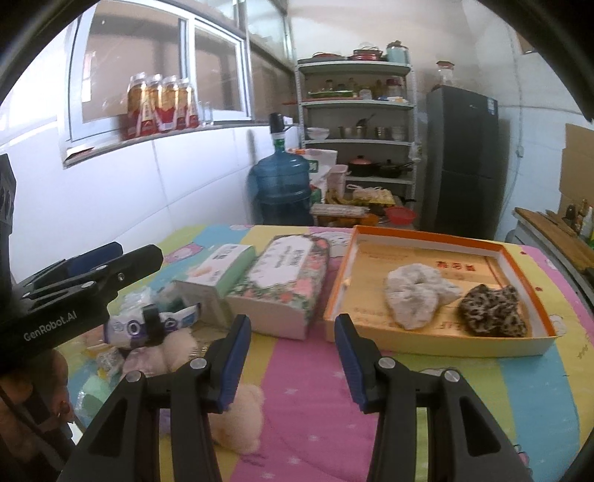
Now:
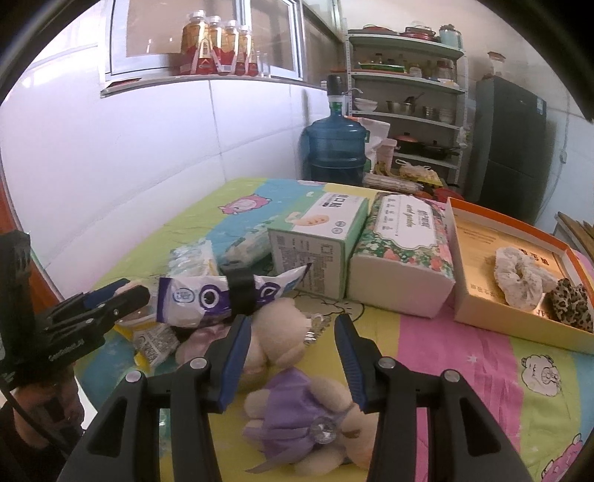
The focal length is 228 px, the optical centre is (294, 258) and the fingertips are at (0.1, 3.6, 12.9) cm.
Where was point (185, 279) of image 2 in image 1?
[119, 316]
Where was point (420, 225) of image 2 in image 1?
[287, 265]
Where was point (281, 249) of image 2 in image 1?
[184, 294]
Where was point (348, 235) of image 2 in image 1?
[219, 282]
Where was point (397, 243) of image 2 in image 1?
[258, 283]
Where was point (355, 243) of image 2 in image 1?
[231, 285]
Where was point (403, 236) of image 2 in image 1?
[266, 277]
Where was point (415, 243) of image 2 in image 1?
[274, 281]
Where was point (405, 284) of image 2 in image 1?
[266, 315]
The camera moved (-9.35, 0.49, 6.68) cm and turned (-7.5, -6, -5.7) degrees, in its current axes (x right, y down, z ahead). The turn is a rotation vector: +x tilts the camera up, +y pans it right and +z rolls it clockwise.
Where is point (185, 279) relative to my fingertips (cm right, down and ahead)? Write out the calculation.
Match in image 1: (119, 316)
Lens distortion: too large to triangulate
Depth by eye ~ 12.9 cm
Right of the camera ~ -6.8 cm
Down from the camera ~ 1.3 cm
Offset = (right, down, depth) - fingertips = (-6.8, 1.3, 12.9) - (0.1, 3.6, 12.9) = (-6.9, -2.3, 0.0) cm
Between the fingers? no
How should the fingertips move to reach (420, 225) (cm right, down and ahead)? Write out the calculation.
Match in image 1: (287, 265)
Lens distortion: too large to triangulate
Depth by eye ~ 18.3 cm
Right of the camera ~ 11.4 cm
Down from the camera ~ -3.0 cm
Offset = (right, down, depth) - fingertips = (11.4, -3.0, 18.3) - (0.1, 3.6, 12.9) = (11.3, -6.6, 5.4) cm
Between the fingers? no
